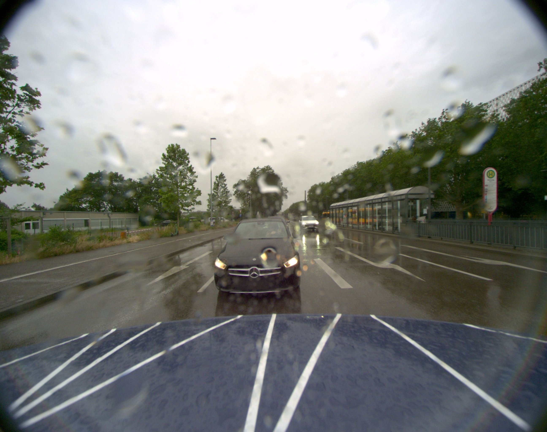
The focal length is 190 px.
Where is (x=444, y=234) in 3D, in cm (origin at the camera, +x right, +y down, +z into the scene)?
(835, 80, 946)

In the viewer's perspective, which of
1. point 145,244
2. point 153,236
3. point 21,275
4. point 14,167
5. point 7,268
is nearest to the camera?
point 21,275

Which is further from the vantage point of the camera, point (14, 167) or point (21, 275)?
point (14, 167)

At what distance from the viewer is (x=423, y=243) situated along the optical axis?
9.90 meters

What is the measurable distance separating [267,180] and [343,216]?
137 feet

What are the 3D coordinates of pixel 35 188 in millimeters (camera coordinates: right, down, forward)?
(-9833, -1205, 7887)

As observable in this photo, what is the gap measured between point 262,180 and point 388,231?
4665cm

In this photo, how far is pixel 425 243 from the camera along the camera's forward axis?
9758 mm

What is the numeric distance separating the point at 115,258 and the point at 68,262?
1439 millimetres

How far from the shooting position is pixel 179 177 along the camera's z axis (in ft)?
59.3

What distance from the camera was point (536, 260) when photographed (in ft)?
19.0

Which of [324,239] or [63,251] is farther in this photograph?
[324,239]

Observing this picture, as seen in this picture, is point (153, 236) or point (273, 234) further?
point (153, 236)

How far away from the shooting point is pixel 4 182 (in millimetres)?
6594

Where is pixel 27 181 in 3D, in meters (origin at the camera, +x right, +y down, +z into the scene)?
(-9.84, -1.46, 7.65)

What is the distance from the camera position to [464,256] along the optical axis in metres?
8.37

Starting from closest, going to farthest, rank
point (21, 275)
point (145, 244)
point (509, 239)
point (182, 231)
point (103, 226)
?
point (21, 275), point (509, 239), point (145, 244), point (182, 231), point (103, 226)

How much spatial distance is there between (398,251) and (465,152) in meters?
28.5

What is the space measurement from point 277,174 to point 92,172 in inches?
2078

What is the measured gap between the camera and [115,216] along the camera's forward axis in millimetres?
47480

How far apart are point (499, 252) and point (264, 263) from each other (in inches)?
353

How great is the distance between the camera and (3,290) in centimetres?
447

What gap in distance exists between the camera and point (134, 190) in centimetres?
5774
